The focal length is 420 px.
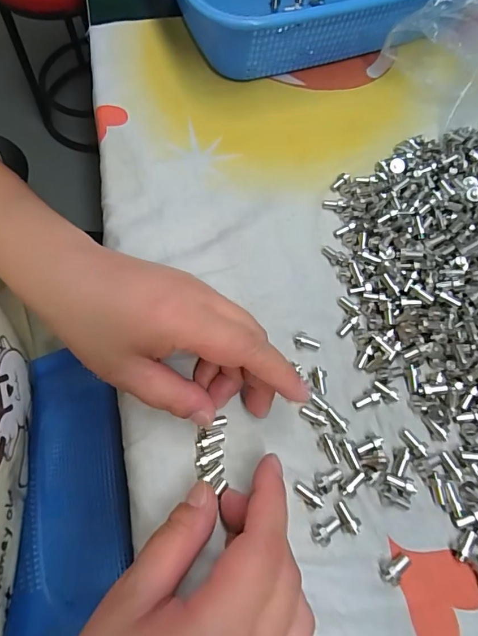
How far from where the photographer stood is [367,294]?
0.909 feet

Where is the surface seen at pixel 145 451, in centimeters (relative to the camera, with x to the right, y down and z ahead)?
(-5.3, 7.1, 25.1)

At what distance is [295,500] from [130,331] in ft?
0.428

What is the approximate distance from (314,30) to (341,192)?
0.127 metres

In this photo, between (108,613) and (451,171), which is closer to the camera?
(108,613)

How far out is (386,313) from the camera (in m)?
0.268

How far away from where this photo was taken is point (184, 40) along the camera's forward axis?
35.6cm

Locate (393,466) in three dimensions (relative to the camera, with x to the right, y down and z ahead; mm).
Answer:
(84, 77, 255)

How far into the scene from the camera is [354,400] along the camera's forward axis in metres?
0.265

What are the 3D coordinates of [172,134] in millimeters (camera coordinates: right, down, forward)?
(-54, -150, 317)

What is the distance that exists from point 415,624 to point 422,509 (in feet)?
0.162

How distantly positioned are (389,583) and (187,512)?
108mm

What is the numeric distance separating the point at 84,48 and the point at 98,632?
1512 millimetres

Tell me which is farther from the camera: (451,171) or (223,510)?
(451,171)

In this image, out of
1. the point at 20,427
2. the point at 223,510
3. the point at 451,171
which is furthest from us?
the point at 451,171

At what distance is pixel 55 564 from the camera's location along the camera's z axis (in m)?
0.388

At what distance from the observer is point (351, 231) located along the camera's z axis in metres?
0.291

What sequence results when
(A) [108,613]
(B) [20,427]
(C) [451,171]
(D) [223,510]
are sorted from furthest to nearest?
(C) [451,171] → (B) [20,427] → (D) [223,510] → (A) [108,613]

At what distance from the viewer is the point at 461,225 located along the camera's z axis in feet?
0.907

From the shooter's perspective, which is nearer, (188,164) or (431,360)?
(431,360)

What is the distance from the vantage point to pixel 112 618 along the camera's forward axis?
190 mm

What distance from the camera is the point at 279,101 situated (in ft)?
1.076

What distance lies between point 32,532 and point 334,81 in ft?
1.540
